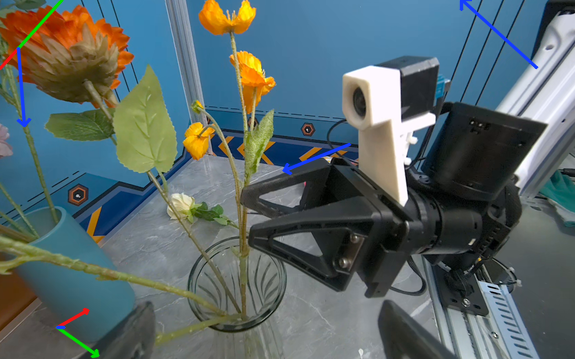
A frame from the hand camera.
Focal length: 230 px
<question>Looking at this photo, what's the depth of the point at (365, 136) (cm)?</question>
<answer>I'd say 17.5 cm.</answer>
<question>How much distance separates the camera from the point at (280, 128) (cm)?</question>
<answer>It's roughly 79.9 cm from the lens.</answer>
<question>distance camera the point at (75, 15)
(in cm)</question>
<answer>It's roughly 17.4 cm from the lens.</answer>
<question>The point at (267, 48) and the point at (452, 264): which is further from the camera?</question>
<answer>The point at (267, 48) is deeper.</answer>
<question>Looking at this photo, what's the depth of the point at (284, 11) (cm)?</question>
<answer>The depth is 62.2 cm.</answer>
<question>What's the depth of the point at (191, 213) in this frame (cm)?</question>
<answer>Roughly 57.9 cm from the viewpoint.</answer>
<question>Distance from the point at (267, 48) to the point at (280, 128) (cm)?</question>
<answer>About 23.3 cm.</answer>
